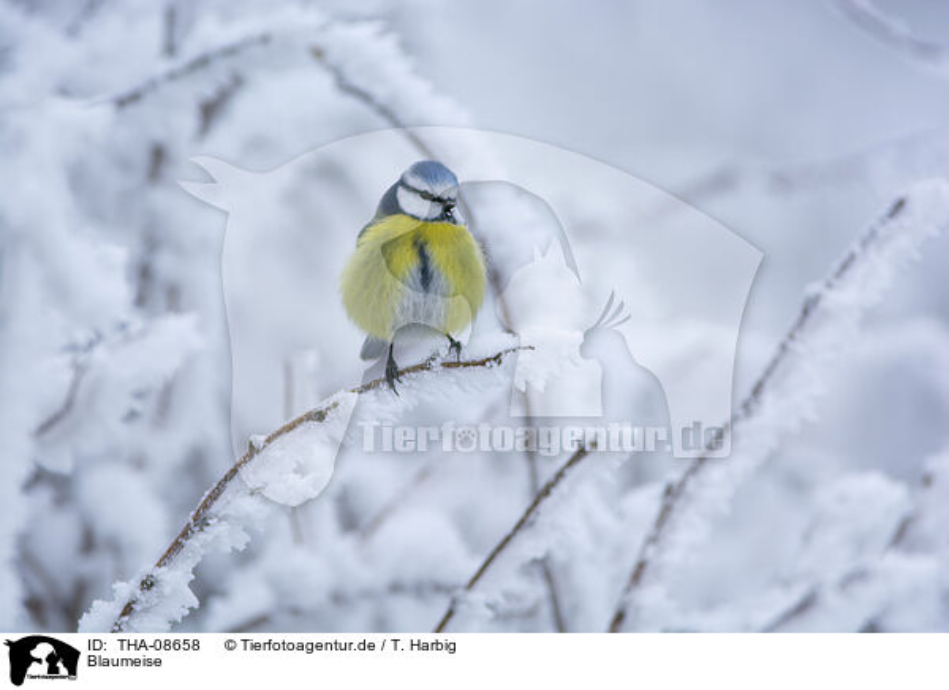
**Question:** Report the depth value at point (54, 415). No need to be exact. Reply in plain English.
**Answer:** From the viewpoint of this photo, point (54, 415) is 0.52 metres away.

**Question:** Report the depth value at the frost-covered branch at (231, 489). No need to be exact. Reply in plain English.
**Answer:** From the viewpoint of this photo, the frost-covered branch at (231, 489) is 0.39 metres away.

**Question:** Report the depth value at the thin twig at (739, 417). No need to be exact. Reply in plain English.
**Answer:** From the viewpoint of this photo, the thin twig at (739, 417) is 0.46 metres away.

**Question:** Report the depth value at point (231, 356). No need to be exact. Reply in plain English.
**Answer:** From the viewpoint of this photo, point (231, 356) is 0.60 metres away.

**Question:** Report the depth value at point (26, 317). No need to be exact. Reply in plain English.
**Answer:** From the viewpoint of this photo, point (26, 317) is 0.51 metres away.

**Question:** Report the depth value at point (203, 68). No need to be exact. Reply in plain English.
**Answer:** From the viewpoint of this photo, point (203, 68) is 0.50 metres away.

